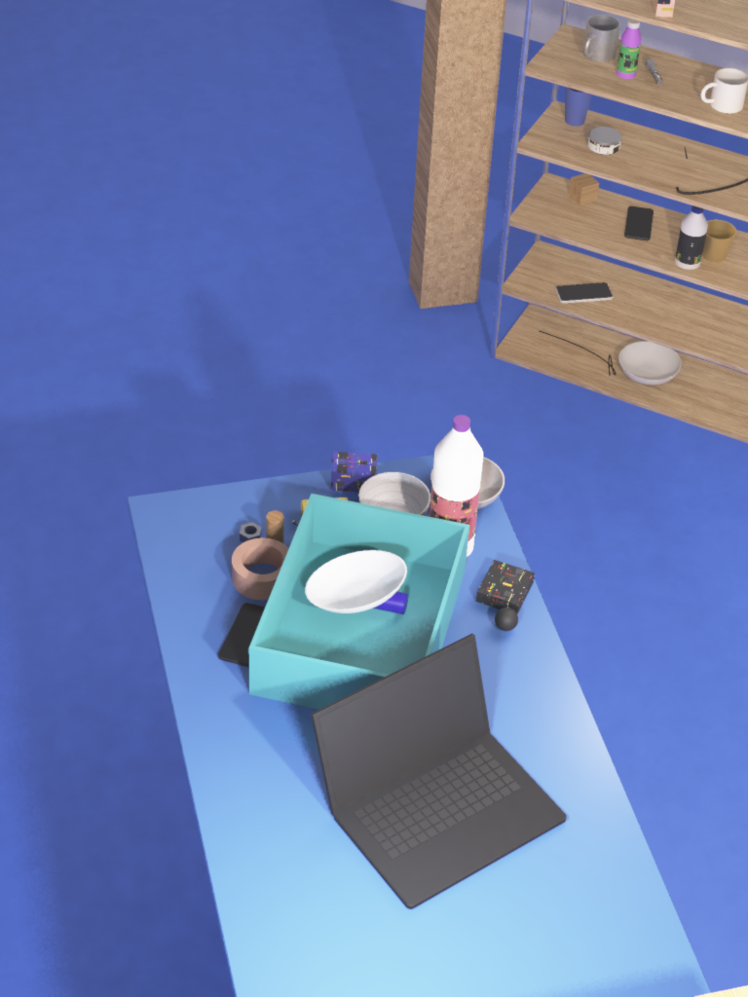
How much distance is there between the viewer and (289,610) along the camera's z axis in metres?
3.390

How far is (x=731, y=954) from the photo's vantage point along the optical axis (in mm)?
3806

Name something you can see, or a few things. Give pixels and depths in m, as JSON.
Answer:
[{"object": "nut", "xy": [249, 530], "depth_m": 3.531}, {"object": "cylinder", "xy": [275, 526], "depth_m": 3.464}]

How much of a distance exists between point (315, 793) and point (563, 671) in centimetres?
52.0

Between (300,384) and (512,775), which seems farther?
(300,384)

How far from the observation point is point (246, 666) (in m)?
3.289

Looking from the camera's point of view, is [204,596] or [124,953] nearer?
[204,596]

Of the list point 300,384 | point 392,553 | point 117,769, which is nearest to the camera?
point 392,553

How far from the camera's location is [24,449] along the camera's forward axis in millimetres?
4841

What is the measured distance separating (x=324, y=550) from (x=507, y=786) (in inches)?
25.09

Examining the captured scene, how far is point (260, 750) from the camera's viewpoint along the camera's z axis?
3.157 meters

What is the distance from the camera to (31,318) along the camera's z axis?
523.9 centimetres

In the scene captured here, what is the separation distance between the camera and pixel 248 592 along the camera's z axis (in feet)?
11.171

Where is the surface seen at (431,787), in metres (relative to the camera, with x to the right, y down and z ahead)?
(0.096, 0.480, 3.097)

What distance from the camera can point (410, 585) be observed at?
3.448 meters

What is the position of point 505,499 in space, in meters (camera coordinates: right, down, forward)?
(0.338, 0.004, 4.771)

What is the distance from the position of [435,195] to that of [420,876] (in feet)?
8.364

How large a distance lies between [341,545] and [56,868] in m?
0.990
